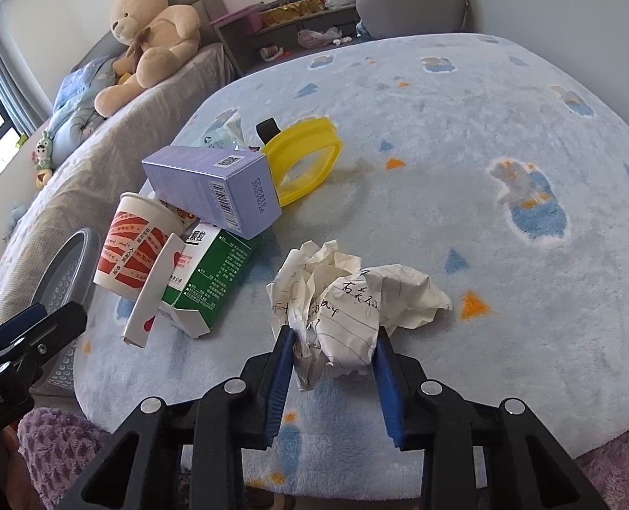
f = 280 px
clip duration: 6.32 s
### Give me the range from the camera to the crinkled wrapper seen at x=229, y=131.
22.7 cm

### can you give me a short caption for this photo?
a gripper reaches for a crumpled piece of paper on a table with a soft, patterned cover.

### Can you see whether the pale blue fleece cover seen at x=494, y=240 or the crumpled paper seen at x=351, y=298 is farther from the camera?
the pale blue fleece cover

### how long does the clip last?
the clip lasts 6.32 s.

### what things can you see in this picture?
there's a crumpled paper, a purple box, a green and white box, a red and white paper cup, a yellow ring-shaped item, a gray basket, a teddy bear and a black gripper.

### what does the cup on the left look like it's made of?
it looks like it's made of paper.

